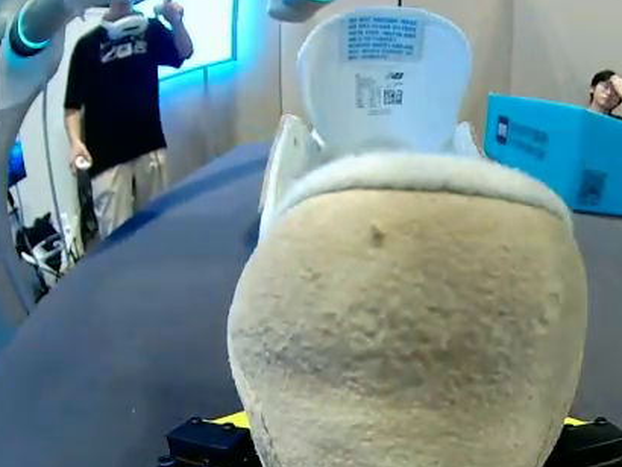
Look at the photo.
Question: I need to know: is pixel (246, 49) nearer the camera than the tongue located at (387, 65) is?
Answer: no

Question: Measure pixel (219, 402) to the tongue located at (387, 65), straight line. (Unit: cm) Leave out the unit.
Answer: 17.6

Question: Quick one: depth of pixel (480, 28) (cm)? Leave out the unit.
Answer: 132.5

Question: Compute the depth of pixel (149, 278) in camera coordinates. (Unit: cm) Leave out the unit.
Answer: 27.8

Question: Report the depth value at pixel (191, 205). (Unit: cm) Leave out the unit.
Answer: 45.7

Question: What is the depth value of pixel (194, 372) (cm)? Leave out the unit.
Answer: 16.6

